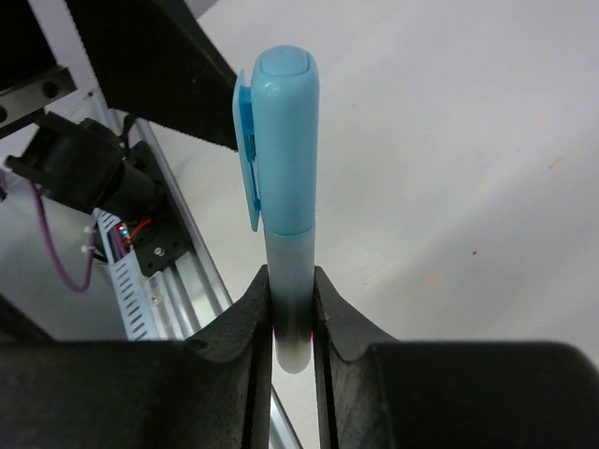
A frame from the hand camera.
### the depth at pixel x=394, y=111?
36.9 cm

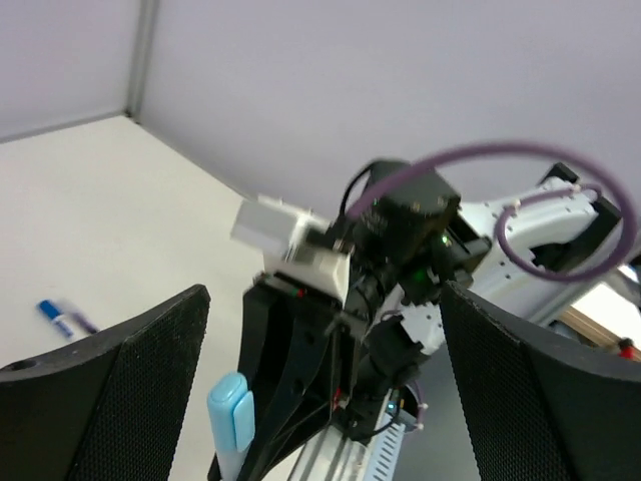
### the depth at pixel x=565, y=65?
60.6 cm

